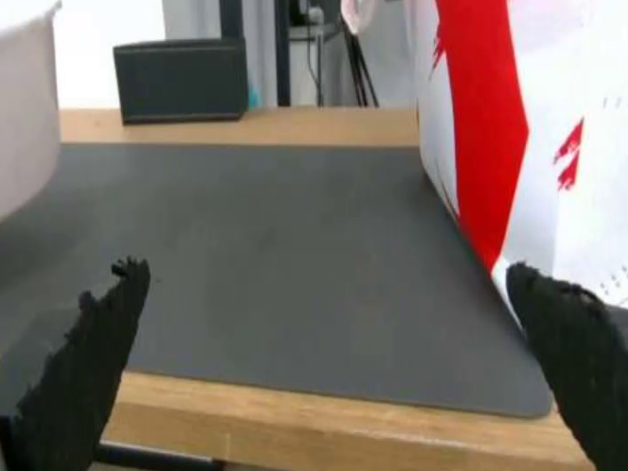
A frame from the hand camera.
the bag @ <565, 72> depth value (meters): 0.18
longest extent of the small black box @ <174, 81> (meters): 0.21
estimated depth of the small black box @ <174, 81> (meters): 0.70
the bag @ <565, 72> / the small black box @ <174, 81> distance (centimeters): 63
